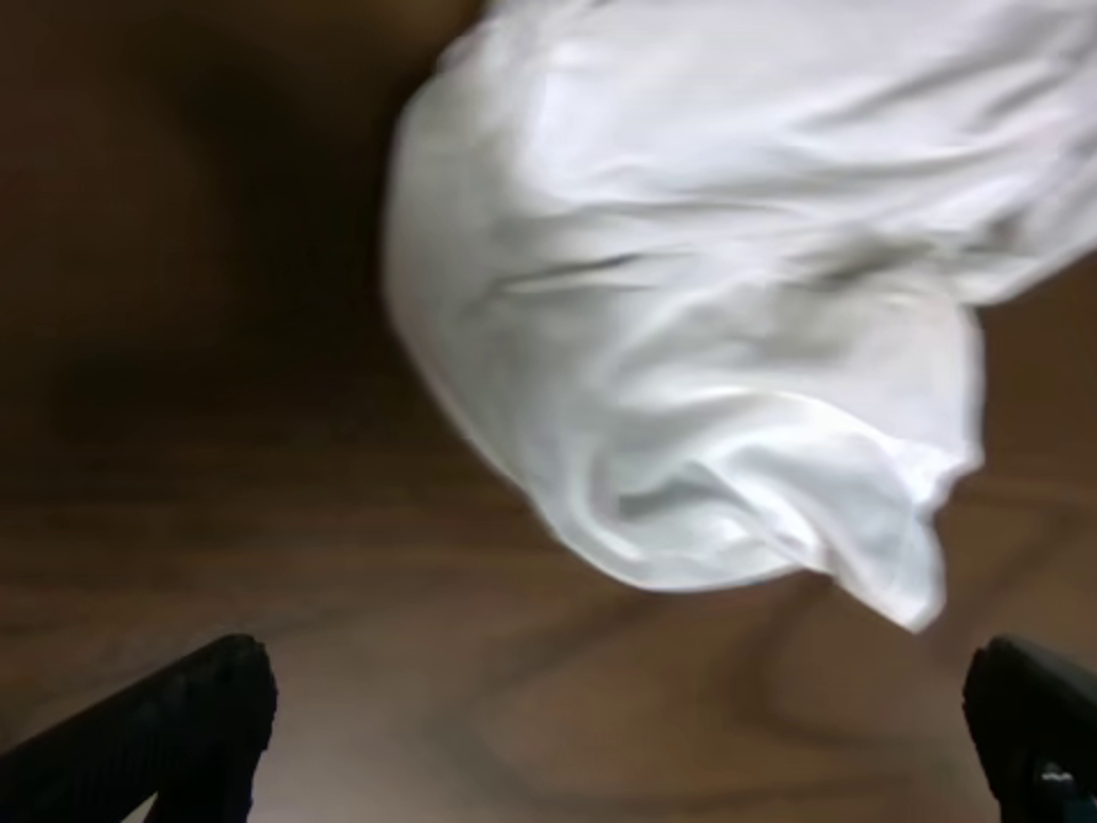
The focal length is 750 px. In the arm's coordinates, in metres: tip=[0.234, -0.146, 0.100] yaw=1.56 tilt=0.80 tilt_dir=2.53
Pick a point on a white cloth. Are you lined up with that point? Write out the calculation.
White cloth: at (727, 186)
Going straight down, the gripper lands at: (405, 608)
Offset right in the picture ≈ 0.097 m
Offset up in the picture ≈ 0.135 m
Picture right, in the arm's axes = (cos(yaw), sin(yaw)) = (cos(1.56), sin(1.56)) = (0.011, 1.000)
Picture up, in the arm's axes = (-sin(yaw), cos(yaw)) = (-1.000, 0.011)
Move = offset right · picture right + offset up · picture up = 0.097 · (0.011, 1.000) + 0.135 · (-1.000, 0.011) = (-0.134, 0.098) m
New position = tip + move = (0.234, -0.146) + (-0.134, 0.098) = (0.100, -0.048) m
Length of the move = √((-0.134)² + 0.098²) = 0.166 m
Lined up (within 0.02 m)? 0.166 ≥ 0.02, so no
